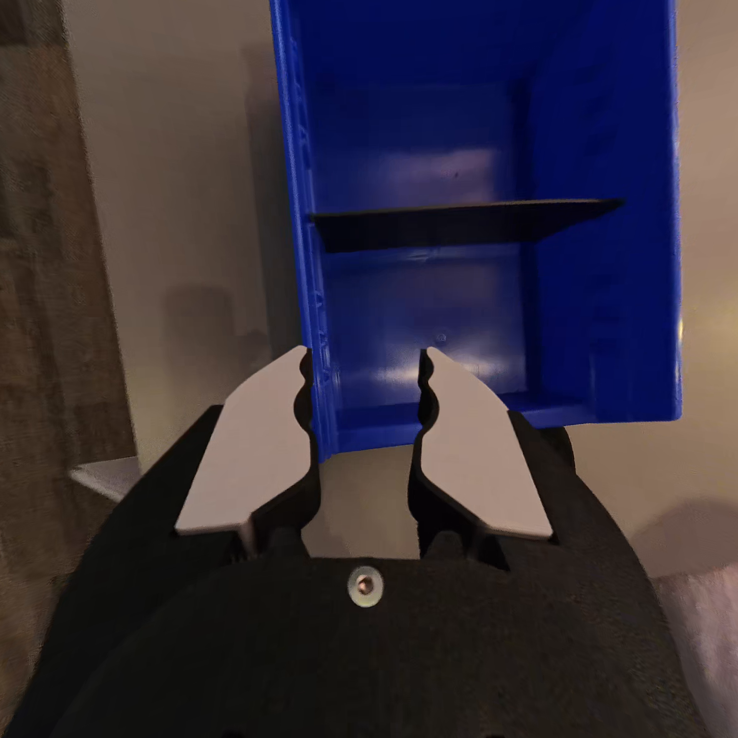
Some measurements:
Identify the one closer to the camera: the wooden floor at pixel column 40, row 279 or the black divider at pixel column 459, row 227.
The black divider
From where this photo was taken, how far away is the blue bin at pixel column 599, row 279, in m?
About 0.219 m
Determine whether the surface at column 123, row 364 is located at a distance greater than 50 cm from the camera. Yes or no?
No
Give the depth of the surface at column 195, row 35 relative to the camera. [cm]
About 23.6 cm
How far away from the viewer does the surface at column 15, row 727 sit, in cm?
About 3.9 cm
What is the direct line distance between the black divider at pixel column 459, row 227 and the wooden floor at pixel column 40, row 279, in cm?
About 122.4 cm
